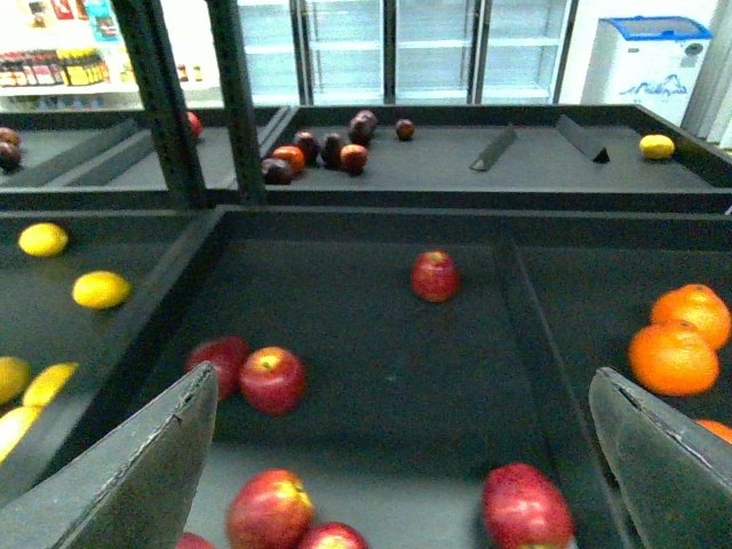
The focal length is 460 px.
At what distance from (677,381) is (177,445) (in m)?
0.63

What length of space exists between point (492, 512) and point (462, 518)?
56 mm

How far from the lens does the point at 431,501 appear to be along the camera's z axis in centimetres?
47.9

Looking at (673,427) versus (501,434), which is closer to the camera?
(673,427)

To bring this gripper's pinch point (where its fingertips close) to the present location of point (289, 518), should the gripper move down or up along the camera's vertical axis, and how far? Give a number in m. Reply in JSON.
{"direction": "down", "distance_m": 0.197}

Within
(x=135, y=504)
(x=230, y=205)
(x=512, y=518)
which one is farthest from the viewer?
(x=230, y=205)

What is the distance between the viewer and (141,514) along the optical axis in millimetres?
71

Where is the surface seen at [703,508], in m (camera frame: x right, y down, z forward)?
(0.053, 0.036, 0.071)

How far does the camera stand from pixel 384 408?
0.59 meters

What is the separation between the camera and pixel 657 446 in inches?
3.14

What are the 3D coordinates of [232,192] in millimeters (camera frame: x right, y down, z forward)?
(-291, -190, 990)

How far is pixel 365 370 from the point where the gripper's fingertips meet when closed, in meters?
0.56

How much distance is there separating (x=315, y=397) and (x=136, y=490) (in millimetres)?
552

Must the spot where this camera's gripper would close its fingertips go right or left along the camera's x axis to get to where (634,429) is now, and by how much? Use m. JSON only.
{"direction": "right", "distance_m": 0.043}

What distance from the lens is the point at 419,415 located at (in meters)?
0.58

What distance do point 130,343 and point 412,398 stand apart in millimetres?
379

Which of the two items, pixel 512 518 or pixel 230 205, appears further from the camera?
pixel 230 205

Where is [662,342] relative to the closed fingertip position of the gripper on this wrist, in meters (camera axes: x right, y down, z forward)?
(0.363, 0.056, 0.464)

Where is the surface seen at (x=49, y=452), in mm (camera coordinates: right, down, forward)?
(-325, 177, 462)

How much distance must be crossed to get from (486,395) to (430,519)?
0.629 ft

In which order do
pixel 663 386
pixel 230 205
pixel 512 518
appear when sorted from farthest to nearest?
pixel 230 205
pixel 663 386
pixel 512 518

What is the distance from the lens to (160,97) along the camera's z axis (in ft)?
2.66

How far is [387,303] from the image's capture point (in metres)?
0.78

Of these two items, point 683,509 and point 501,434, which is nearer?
point 683,509

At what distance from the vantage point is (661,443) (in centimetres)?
7.9

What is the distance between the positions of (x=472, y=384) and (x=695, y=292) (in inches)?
13.54

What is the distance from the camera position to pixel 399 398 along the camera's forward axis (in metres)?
0.60
